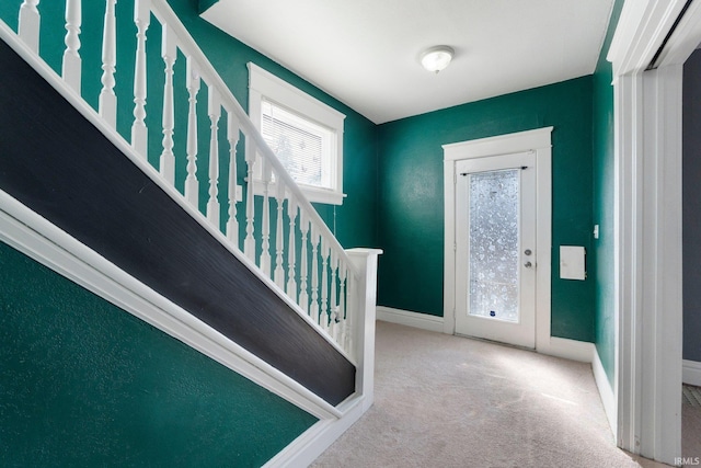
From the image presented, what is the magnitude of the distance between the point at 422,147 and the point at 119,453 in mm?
3541

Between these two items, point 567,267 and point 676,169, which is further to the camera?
point 567,267

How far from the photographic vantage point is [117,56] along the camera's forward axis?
63.6 inches

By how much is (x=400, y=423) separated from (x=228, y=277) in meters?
1.38

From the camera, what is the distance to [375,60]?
2.51 meters

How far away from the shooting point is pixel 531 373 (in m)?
2.43

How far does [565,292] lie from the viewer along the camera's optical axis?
2.77m

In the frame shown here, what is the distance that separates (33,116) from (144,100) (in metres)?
0.29

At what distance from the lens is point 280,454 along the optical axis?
1.33 meters

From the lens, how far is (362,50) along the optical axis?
237cm

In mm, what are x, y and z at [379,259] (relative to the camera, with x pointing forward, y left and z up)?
(3941, -384, -333)

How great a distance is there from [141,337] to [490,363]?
264 cm

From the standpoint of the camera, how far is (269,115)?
2535mm

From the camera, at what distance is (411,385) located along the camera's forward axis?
7.28 ft

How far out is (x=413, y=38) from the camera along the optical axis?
2209 mm

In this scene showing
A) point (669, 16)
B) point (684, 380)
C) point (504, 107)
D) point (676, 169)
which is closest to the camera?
point (669, 16)

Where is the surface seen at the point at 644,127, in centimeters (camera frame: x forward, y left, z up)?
(145, -143, 52)

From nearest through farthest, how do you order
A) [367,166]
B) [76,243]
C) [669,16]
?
[76,243] → [669,16] → [367,166]

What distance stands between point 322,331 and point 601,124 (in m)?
2.43

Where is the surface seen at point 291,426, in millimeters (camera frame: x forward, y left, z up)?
(1406, 277, -910)

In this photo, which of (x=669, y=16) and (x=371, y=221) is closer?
(x=669, y=16)

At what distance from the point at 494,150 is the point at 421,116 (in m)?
0.97

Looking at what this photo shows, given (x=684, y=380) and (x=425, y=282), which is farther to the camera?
(x=425, y=282)
